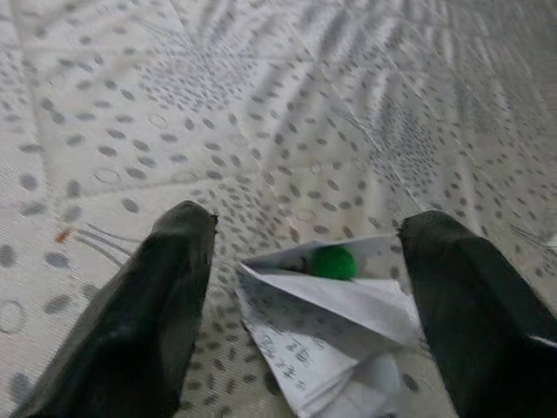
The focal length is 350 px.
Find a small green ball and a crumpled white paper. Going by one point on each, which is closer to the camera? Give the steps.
Small green ball: at (332, 262), depth ~ 15.4 cm
Crumpled white paper: at (326, 305), depth ~ 13.4 cm
Comparison: 13.4 < 15.4
Closer to the camera: crumpled white paper
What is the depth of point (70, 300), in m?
0.124
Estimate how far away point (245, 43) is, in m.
0.259
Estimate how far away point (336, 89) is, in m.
0.270
